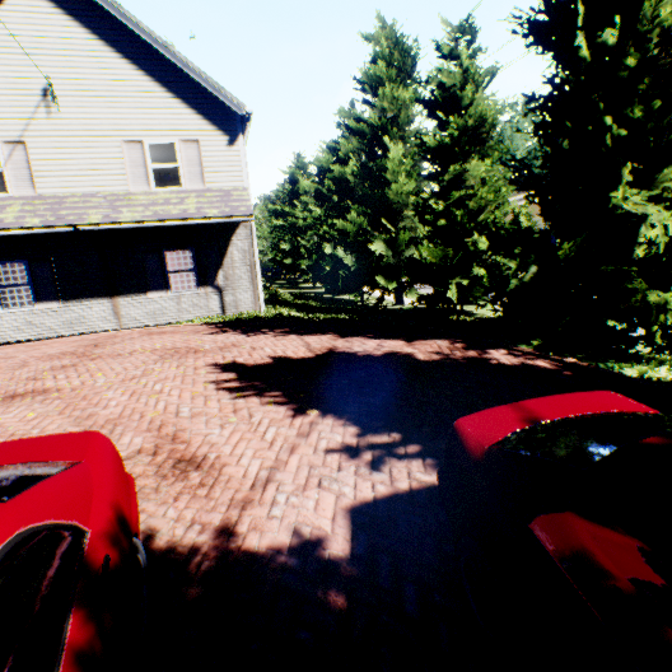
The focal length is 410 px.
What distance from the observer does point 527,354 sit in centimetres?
753

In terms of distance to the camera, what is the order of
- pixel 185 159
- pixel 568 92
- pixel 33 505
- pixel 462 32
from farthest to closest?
pixel 185 159 → pixel 462 32 → pixel 568 92 → pixel 33 505

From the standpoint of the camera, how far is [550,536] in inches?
84.1

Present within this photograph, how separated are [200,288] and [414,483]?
40.1ft

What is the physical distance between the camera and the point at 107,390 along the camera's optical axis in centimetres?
701

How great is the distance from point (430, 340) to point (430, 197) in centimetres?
610

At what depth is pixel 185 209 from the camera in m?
13.1

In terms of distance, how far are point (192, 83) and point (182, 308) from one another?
24.5 feet

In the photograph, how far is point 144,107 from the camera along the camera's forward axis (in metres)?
13.0

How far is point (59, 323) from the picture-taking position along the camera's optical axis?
13703mm

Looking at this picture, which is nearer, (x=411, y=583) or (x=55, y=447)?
(x=55, y=447)

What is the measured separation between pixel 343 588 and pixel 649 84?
8782 millimetres

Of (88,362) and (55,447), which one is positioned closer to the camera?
(55,447)

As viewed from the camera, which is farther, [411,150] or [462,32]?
[411,150]

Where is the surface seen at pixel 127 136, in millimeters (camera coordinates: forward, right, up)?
(13098, -6684, 6418)

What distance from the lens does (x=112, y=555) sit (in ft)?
7.63

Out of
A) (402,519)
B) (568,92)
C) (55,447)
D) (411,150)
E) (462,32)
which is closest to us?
(55,447)

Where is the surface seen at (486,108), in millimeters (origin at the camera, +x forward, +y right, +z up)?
(12043, 4580, 6896)

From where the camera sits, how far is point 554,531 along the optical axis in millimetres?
2121

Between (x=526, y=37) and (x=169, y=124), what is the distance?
35.3 feet

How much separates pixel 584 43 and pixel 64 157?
14125mm

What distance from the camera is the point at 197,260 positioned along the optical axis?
566 inches

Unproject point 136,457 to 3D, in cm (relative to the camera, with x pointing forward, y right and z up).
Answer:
(465, -222, -135)
